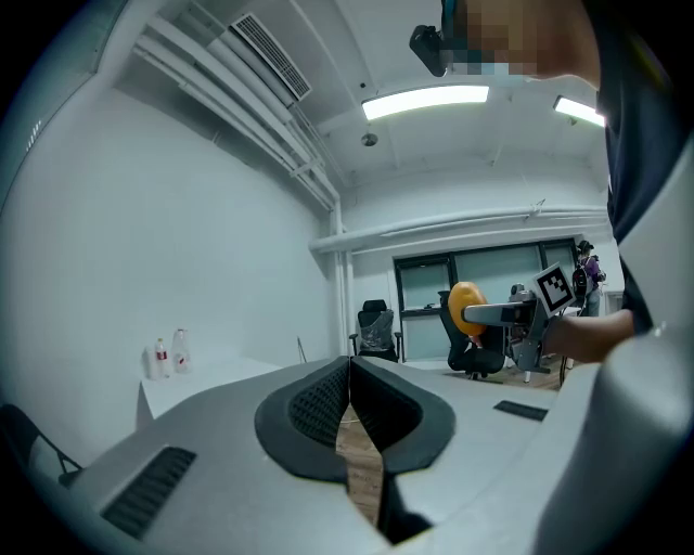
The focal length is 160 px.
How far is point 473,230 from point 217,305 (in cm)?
312.2

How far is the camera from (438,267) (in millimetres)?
2415

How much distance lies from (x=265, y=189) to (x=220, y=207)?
0.672m

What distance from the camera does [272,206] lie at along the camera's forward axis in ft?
5.726

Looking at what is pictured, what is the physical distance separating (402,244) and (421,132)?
5.496ft

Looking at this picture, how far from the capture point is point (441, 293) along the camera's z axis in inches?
65.47

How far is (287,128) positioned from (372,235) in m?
1.525

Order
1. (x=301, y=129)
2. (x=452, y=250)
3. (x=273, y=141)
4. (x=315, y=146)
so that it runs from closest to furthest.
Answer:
(x=273, y=141)
(x=301, y=129)
(x=315, y=146)
(x=452, y=250)

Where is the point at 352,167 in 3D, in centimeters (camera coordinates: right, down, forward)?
(7.5, -182.7, 245.5)

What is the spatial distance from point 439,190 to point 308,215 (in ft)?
6.787

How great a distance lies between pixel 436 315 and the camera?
2.302 m

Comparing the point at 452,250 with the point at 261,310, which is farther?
the point at 452,250

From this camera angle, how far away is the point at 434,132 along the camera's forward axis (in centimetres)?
171.3

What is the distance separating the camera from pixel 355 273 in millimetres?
2526

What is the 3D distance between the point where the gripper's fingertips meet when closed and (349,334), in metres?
2.278

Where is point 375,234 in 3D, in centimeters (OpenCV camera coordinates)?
(34.4, -52.0, 201.3)

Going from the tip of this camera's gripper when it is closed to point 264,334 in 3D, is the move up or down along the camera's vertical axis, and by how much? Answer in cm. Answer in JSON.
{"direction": "down", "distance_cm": 51.7}

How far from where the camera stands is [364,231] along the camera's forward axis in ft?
6.708

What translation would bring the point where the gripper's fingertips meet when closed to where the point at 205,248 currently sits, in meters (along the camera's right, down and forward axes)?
(-1.100, -0.260, 0.896)

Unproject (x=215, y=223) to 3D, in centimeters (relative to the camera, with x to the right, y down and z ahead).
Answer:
(-109.4, -42.7, 109.0)

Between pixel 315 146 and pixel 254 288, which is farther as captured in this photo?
pixel 315 146

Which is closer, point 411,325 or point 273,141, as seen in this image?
point 273,141

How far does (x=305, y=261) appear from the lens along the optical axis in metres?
2.238

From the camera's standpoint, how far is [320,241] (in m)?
2.317

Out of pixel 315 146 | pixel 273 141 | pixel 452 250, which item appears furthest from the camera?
pixel 452 250

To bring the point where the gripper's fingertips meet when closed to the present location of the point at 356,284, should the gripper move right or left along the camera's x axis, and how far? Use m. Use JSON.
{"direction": "right", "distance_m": 0.110}

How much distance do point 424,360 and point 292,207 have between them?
301.4cm
